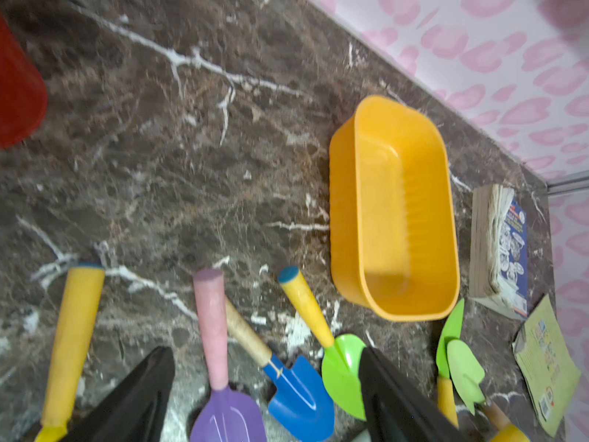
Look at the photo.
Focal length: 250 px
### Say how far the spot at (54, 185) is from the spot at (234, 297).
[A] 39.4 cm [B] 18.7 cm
[B] 18.7 cm

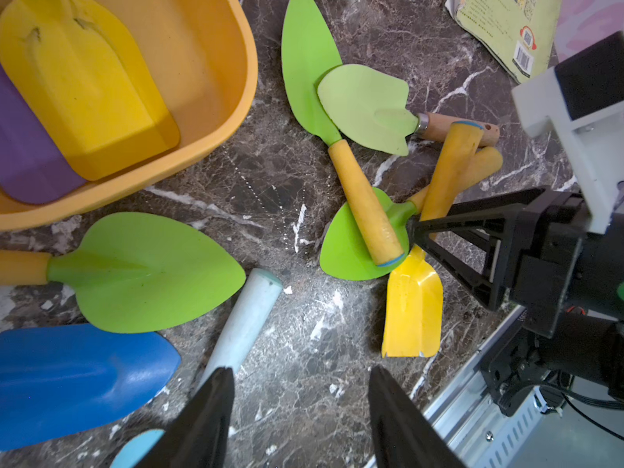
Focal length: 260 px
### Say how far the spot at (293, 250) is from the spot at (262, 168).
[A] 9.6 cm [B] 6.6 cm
[B] 6.6 cm

